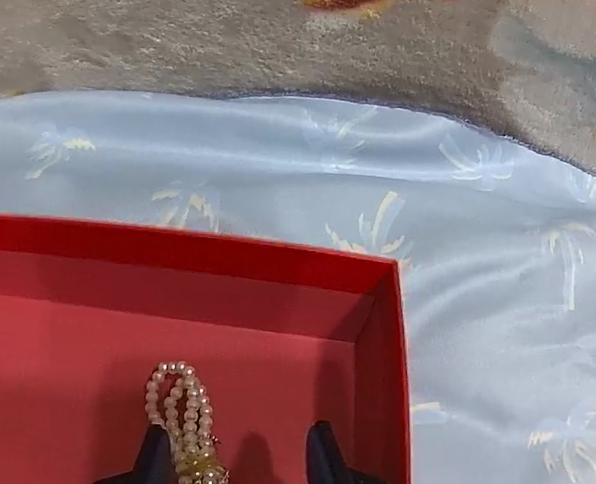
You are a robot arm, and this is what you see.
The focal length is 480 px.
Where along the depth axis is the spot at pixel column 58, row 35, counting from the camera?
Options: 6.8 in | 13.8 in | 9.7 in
9.7 in
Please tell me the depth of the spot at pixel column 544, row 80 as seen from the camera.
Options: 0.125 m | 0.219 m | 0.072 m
0.219 m
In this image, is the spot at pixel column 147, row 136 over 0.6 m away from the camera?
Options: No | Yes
No
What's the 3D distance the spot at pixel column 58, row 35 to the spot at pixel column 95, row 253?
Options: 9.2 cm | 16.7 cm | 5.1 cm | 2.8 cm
16.7 cm
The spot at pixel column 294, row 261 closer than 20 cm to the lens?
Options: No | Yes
Yes
